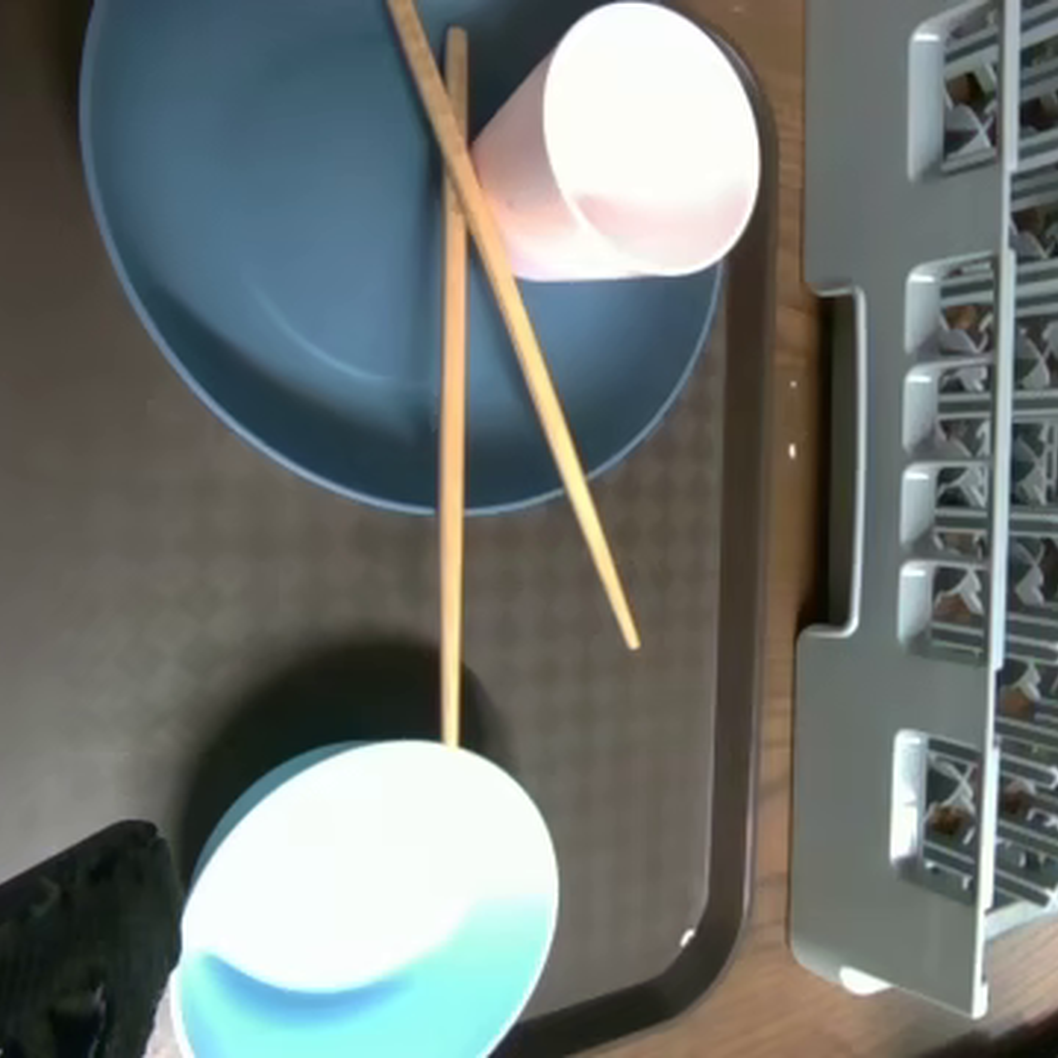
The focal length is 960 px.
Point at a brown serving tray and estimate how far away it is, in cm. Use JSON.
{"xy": [157, 615], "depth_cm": 29.1}
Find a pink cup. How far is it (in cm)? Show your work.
Location: (621, 142)
Opposite edges: (473, 148), (755, 133)
Span in the image = sqrt((755 - 473)^2 + (148 - 133)^2) = 282 px
Actual span ≈ 8.8 cm
Depth = focal length * actual span / span in the image = 960 * 8.8 / 282 = 30.0 cm
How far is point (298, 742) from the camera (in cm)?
31.7
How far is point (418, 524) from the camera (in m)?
0.34
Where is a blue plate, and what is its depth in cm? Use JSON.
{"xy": [260, 160], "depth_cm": 29.6}
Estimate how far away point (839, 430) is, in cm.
42.3
